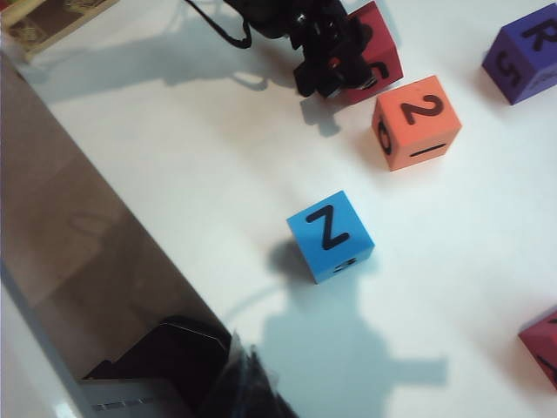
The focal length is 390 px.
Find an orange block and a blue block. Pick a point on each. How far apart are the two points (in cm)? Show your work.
Orange block: at (416, 125), depth: about 31.2 cm
Blue block: at (333, 239), depth: about 29.4 cm
Offset in the image plane: about 11.1 cm
Depth offset = 31.2 - 29.4 = 1.8 cm
Distance = sqrt(offset in the image plane^2 + depth offset^2) = sqrt(11.1^2 + 1.8^2) = 11.2 cm
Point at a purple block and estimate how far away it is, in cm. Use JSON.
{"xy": [520, 60], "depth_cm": 32.5}
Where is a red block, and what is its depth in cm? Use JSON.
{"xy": [540, 337], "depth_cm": 27.5}
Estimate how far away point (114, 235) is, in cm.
116.4
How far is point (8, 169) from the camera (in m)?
1.282
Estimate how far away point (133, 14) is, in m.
0.448
